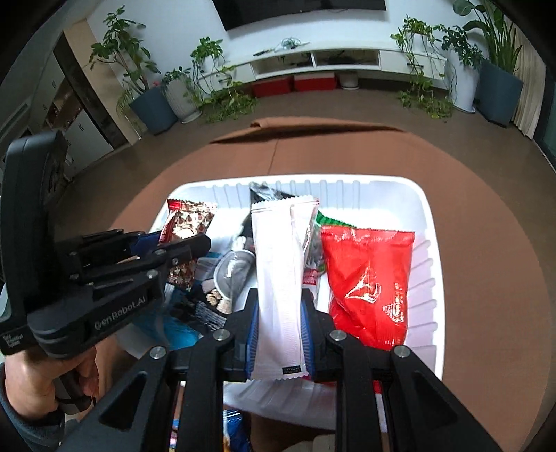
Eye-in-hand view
How far into the scene is the red bag at (368, 278), counting from the camera? In cm, please. A rough figure will do.
Depth: 12 cm.
From the camera, how far is the white TV cabinet at (312, 58)? In cm, please. A rough figure will do.
Estimated at 109 cm.
Taking 22 cm as the threshold, is the long white packet at (278, 264) beyond it from the camera?
No
